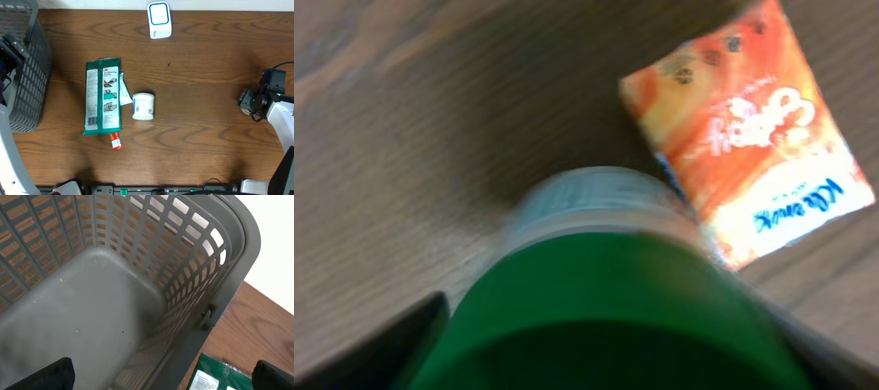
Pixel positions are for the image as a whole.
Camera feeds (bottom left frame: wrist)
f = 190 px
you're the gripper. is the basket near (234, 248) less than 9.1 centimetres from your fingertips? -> no
